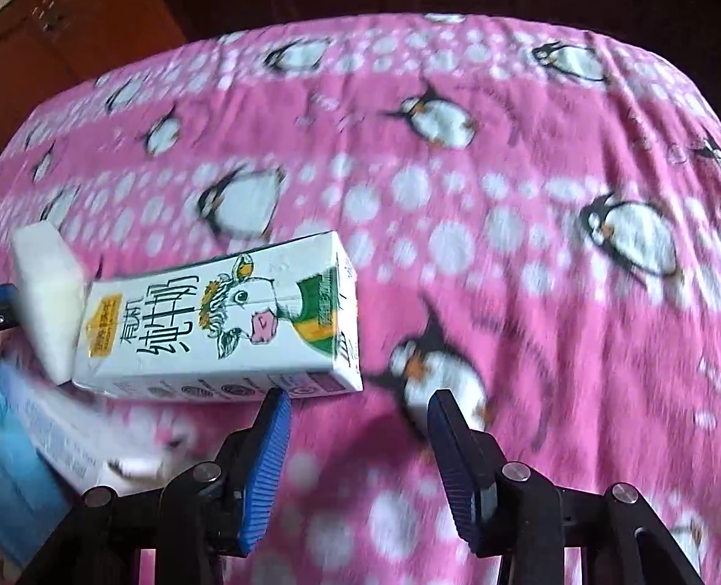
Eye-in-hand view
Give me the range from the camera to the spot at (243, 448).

The spot at (243, 448) lies at roughly 3.4 inches from the camera.

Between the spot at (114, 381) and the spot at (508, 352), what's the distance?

The distance separating the spot at (114, 381) and the spot at (508, 352) is roughly 5.9 inches.

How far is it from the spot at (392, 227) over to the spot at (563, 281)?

The 3D distance between the spot at (392, 227) and the spot at (563, 281) comes to 3.0 inches.

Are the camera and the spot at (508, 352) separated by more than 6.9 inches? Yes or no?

No

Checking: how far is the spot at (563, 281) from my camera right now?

The distance from the camera to the spot at (563, 281) comes out to 5.4 inches.

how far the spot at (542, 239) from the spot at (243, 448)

A string stretched from the spot at (542, 239) to the spot at (243, 448) would measure 5.3 inches.

